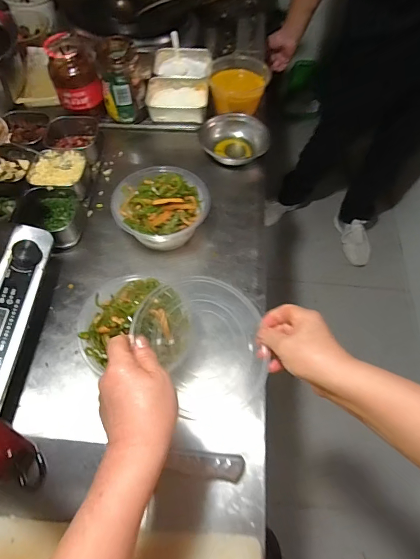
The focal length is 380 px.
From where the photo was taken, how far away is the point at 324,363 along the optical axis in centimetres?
37.1

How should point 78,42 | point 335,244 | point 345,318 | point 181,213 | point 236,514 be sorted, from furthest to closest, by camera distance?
point 335,244 → point 345,318 → point 78,42 → point 181,213 → point 236,514

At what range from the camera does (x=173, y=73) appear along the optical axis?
0.899 meters

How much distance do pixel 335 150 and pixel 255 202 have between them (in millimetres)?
862

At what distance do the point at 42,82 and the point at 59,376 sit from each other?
77.2 centimetres

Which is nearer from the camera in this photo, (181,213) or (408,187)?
(181,213)

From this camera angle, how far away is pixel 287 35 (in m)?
1.149

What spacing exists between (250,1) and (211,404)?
126.3 centimetres

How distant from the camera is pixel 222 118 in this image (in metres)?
0.777

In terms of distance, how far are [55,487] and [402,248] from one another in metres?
1.586

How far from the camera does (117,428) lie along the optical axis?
0.329 meters

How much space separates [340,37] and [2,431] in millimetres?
1351

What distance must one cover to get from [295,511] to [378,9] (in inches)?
57.73

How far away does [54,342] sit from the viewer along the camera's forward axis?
57.8 cm

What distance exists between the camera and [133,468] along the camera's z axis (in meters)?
0.307

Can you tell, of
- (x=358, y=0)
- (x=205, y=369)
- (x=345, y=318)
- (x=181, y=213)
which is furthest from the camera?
(x=345, y=318)

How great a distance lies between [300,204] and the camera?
168.8 centimetres

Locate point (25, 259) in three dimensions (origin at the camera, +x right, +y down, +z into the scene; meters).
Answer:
(-0.276, -0.030, 0.564)

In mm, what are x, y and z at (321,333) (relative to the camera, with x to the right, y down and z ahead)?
(117, 57, 394)

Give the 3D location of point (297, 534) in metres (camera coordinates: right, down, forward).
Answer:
(0.266, 0.774, 1.140)

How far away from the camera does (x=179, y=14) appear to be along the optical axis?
1075 mm

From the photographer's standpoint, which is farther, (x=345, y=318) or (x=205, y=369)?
(x=345, y=318)

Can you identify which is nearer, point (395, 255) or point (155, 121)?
point (155, 121)
